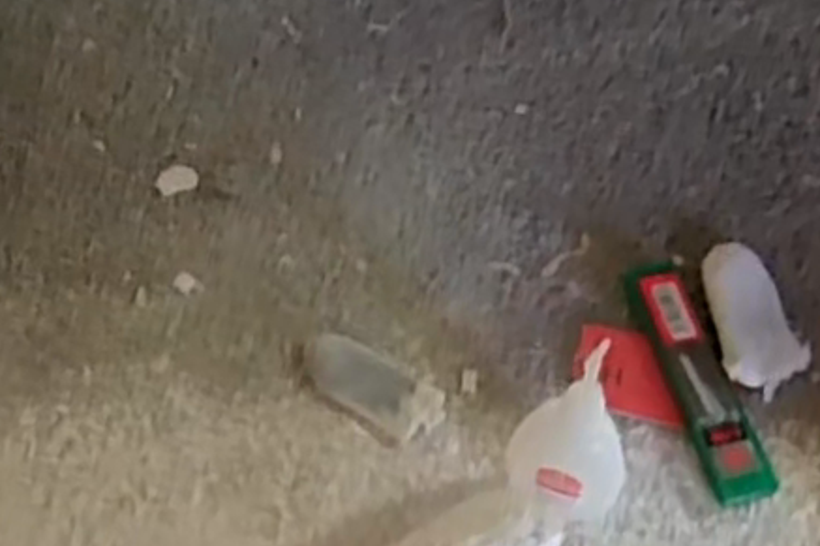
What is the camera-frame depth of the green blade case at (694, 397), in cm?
51.7
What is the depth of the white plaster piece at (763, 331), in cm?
53.2
